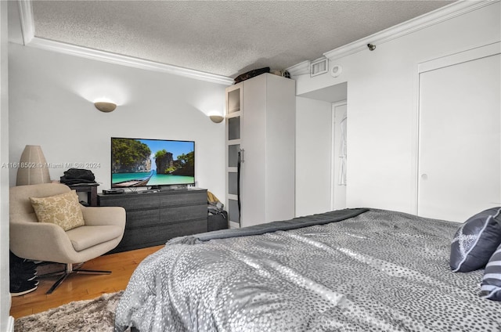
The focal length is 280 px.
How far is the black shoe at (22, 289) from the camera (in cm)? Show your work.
Edges: (9, 288), (37, 287)
Actual size parallel to the image plane ≈ 24.2 cm
Size in the image = sqrt((37 - 9)^2 + (288 - 287)^2) = 28 px
Depth = focal length * actual size / size in the image = 280 * 24.2 / 28 = 242.0 cm
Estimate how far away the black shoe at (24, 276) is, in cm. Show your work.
Edges: (9, 275), (36, 275)
Actual size parallel to the image plane ≈ 23.3 cm
Size in the image = 36 - 9 = 27 px
Depth = focal length * actual size / size in the image = 280 * 23.3 / 27 = 241.6 cm
